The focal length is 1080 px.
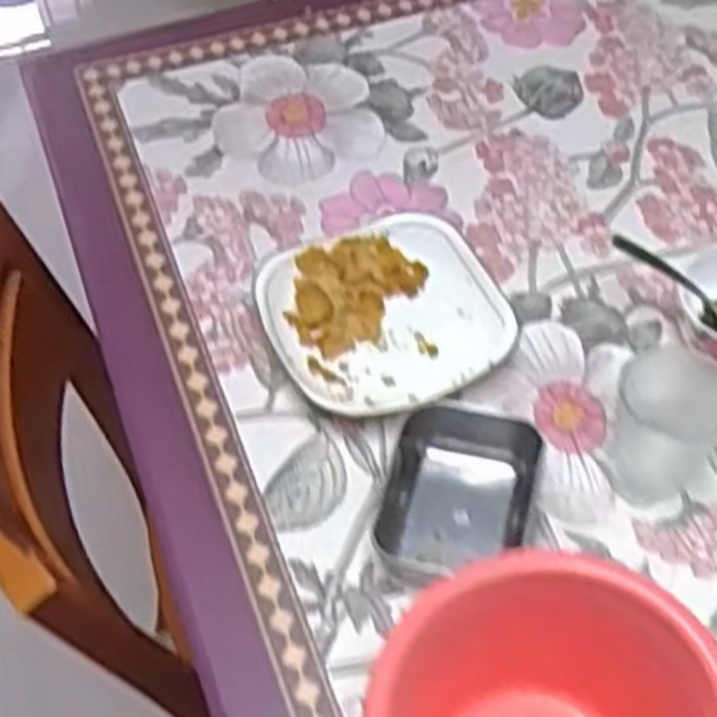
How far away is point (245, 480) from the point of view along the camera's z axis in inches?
30.71

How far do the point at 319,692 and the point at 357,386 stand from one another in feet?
0.787

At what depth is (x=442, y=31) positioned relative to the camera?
1.081 meters

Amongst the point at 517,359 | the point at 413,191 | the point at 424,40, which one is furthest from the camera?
the point at 424,40

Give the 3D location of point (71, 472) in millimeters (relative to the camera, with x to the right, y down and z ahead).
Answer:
(-271, 110, 1034)

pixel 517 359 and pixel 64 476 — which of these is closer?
pixel 517 359

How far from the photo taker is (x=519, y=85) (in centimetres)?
102.0

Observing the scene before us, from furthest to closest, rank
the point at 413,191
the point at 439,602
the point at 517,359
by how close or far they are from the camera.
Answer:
the point at 413,191, the point at 517,359, the point at 439,602

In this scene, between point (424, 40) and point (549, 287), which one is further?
point (424, 40)

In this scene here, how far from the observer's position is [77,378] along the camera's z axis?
0.997m

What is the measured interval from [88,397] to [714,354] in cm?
55.9

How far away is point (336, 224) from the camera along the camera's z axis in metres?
0.921

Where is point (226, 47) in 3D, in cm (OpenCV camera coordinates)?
(-12.4, -29.4, 105.3)

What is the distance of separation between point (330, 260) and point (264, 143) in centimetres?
18.6

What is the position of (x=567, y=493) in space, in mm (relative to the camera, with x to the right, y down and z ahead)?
(152, 98, 769)

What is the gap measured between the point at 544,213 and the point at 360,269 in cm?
18.1

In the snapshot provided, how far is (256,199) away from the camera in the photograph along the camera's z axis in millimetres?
934

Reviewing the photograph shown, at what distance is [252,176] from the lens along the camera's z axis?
963mm

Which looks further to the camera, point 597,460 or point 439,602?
point 597,460

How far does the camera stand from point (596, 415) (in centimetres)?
80.4

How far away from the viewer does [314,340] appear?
2.755ft

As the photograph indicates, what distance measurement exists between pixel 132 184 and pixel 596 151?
41.3 cm

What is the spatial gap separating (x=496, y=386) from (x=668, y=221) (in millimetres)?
245
